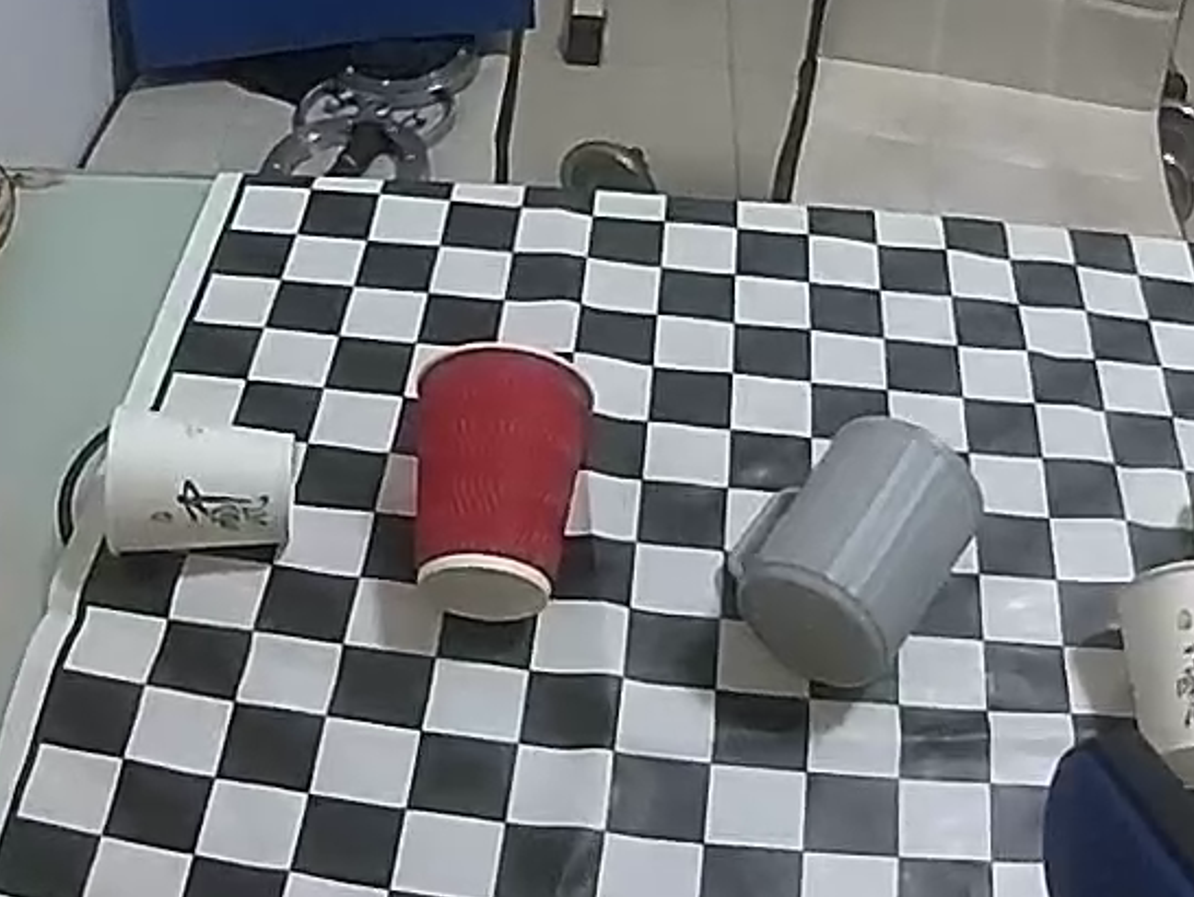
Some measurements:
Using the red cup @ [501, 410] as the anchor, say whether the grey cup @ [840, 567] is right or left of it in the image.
right

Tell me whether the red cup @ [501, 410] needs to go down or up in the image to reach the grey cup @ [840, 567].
down

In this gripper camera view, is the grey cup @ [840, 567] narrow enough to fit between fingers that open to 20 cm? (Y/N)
Y

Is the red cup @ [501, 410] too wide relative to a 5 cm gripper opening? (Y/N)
Y

